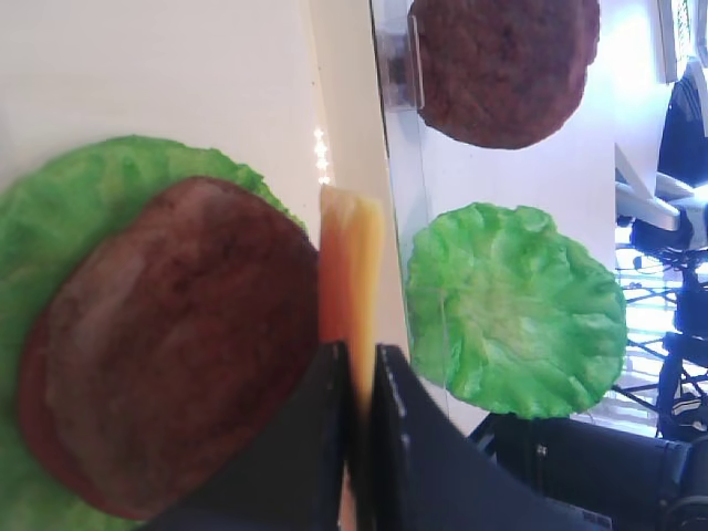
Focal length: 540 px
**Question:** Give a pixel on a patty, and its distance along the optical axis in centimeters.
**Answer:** (165, 343), 13 cm

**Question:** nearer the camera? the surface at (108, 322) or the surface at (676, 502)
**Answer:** surface at (108, 322)

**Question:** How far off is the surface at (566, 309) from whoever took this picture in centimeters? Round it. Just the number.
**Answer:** 26

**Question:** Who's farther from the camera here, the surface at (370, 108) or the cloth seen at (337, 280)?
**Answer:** Not in this picture

